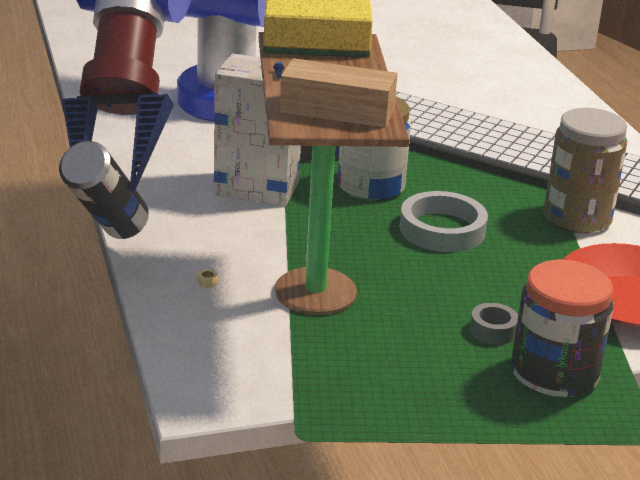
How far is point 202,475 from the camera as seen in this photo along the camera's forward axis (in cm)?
233.0

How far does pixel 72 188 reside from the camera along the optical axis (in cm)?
127.4

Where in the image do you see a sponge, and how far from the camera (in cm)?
(318, 27), 126.7 cm

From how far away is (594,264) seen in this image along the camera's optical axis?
1408 millimetres

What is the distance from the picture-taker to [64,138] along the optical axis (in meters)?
3.463

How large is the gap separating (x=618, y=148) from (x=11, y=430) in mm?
1405

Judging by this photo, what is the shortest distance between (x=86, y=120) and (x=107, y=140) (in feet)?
0.897

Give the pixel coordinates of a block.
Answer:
(338, 92)

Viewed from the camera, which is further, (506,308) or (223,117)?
(223,117)

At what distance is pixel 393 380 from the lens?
1.229 metres

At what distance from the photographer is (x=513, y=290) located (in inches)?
54.26

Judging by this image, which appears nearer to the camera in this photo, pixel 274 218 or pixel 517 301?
pixel 517 301

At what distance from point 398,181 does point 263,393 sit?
41.4cm

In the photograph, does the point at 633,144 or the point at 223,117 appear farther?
the point at 633,144

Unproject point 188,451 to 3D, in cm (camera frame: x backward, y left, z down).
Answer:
(-115.4, 11.7, 18.9)

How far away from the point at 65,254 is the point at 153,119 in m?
1.661

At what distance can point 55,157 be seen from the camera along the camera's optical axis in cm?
336.6

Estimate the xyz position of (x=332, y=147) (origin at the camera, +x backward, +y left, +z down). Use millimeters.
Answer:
(-1258, -12, -90)

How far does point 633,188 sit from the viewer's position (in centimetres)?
156.0
